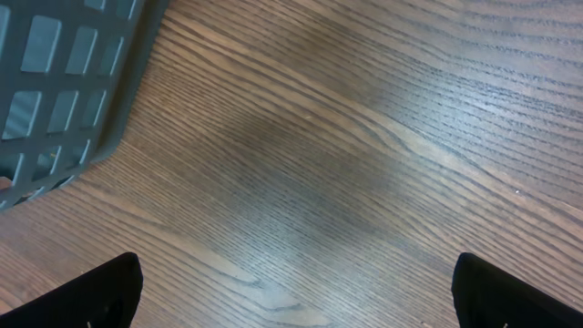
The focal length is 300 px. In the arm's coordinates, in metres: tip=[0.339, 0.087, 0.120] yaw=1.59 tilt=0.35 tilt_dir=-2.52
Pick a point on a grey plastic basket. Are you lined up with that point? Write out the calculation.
Grey plastic basket: at (76, 42)
Spot straight below the gripper: (327, 181)
Offset right in the image ≈ -0.135 m
Offset up in the image ≈ 0.087 m
Image right, in the arm's axes = (cos(yaw), sin(yaw)) = (cos(1.59), sin(1.59)) = (-0.019, 1.000)
Image up, in the arm's axes = (-sin(yaw), cos(yaw)) = (-1.000, -0.019)
Move = offset right × image right + offset up × image up = -0.135 × (-0.019, 1.000) + 0.087 × (-1.000, -0.019) = (-0.084, -0.137) m
Target = tip + move = (0.339, 0.087) + (-0.084, -0.137) = (0.255, -0.050) m
Distance to move = √((-0.084)² + (-0.137)²) = 0.161 m
Lined up (within 0.02 m)? 0.161 ≥ 0.02, so no
